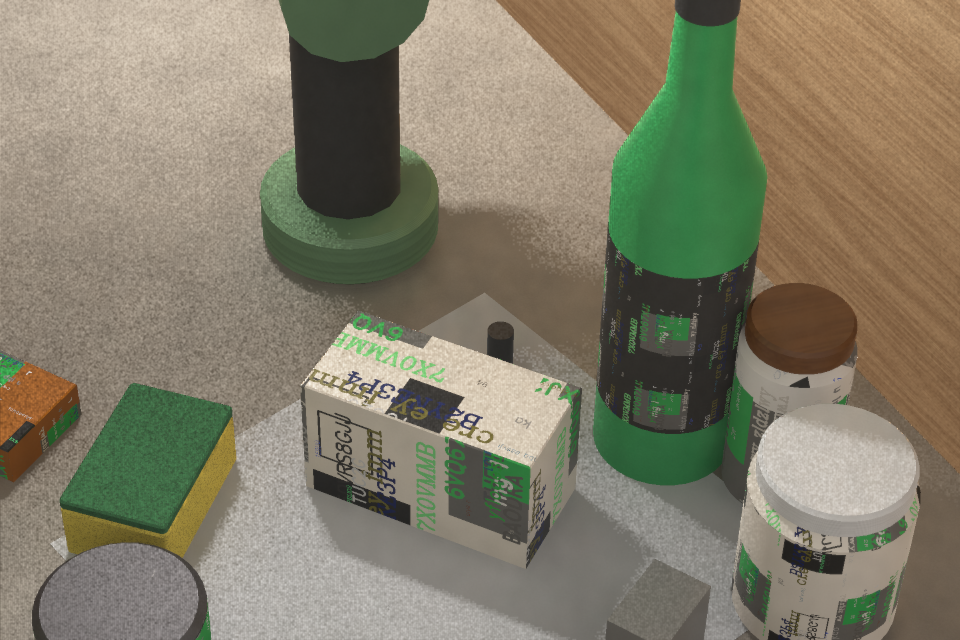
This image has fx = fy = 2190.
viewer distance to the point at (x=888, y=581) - 1.1 meters
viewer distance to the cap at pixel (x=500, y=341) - 1.2 meters
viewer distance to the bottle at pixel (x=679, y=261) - 1.1 meters
